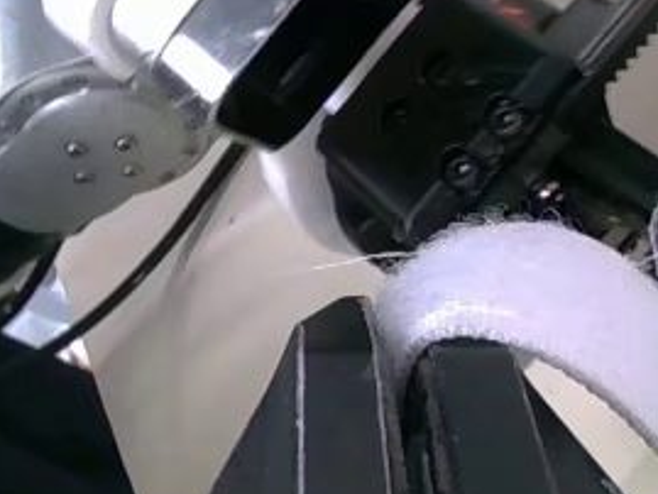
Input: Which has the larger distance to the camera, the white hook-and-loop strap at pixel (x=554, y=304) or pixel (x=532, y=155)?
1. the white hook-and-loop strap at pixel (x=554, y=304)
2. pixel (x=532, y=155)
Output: 2.
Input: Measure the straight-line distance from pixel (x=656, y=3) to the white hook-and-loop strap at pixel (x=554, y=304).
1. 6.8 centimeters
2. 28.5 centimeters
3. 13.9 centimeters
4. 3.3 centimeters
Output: 1.
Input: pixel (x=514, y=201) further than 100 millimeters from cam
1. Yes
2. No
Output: 1.
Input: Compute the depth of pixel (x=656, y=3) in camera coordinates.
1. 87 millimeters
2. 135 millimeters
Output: 2.
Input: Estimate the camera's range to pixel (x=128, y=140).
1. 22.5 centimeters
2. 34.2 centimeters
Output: 1.
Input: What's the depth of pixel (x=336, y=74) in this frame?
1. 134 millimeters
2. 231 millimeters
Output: 1.
